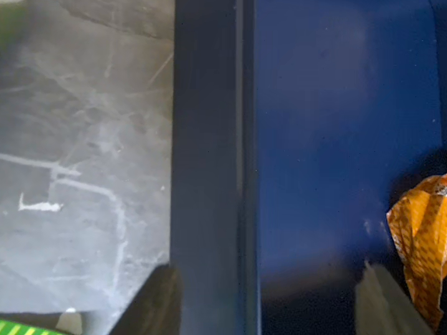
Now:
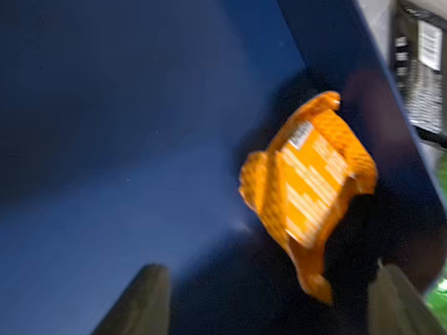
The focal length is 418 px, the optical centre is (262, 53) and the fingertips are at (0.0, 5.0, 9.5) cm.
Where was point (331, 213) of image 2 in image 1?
out of view
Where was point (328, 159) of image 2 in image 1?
out of view
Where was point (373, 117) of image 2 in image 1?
out of view
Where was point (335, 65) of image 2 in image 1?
out of view
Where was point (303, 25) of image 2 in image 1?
out of view
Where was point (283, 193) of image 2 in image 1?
[434, 228]
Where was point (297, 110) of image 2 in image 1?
[435, 175]
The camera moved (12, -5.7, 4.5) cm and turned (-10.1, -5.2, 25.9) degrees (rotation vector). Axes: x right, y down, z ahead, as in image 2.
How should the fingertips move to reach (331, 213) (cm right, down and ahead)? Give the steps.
In image 1: out of view, so can't triangulate
Estimated depth ≈ 18.4 cm
Right of the camera ≈ 3.0 cm
Down from the camera ≈ 6.6 cm
From the fingertips = (right, down, depth) - fingertips = (3.0, 6.6, 18.4) - (0.0, 5.0, 9.5) = (3.0, 1.6, 8.9) cm
Between the fingers? no
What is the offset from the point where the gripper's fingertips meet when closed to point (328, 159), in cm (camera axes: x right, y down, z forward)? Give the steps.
In image 1: out of view, so can't triangulate
Estimated depth ≈ 18.8 cm
Right of the camera ≈ 3.0 cm
Down from the camera ≈ 4.5 cm
From the fingertips = (right, down, depth) - fingertips = (3.0, 4.5, 18.8) - (0.0, 5.0, 9.5) = (3.0, -0.5, 9.3) cm
Between the fingers? no
